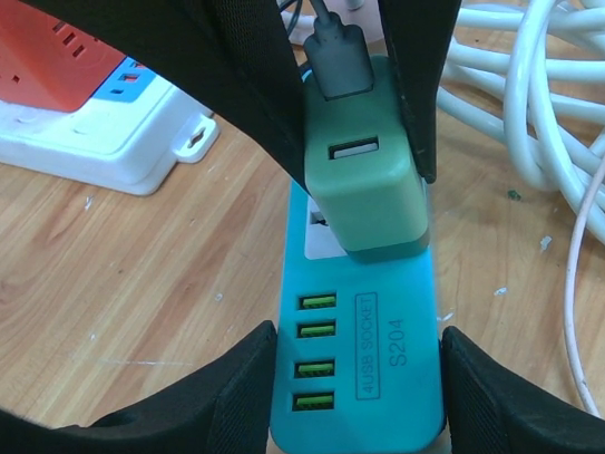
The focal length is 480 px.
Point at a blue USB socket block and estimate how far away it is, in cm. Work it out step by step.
Position in the image: (358, 412)
Endpoints: (279, 327), (437, 327)
Span in the image = 437 - 279 = 158 px
Actual span: about 4.6 cm
Depth = focal length * actual span / span in the image = 480 * 4.6 / 158 = 14.0 cm
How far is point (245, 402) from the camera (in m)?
0.105
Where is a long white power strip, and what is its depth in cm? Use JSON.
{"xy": [111, 145], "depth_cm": 21.4}
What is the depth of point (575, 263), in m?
0.157
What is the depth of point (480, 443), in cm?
10.6
